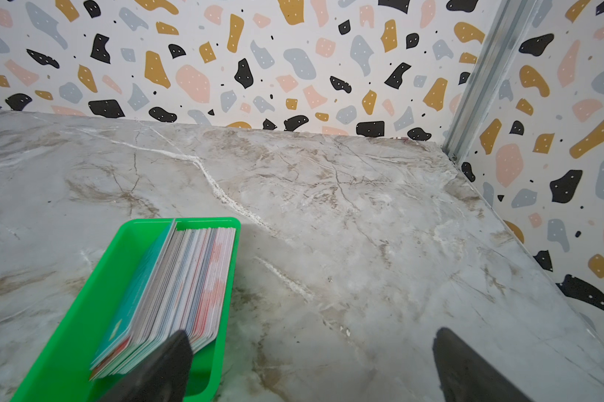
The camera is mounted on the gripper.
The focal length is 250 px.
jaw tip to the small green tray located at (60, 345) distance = 0.155 m
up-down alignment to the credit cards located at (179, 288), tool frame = Down by 0.036 m
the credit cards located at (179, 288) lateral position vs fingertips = Left by 0.088 m
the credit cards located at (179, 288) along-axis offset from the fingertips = 0.063 m
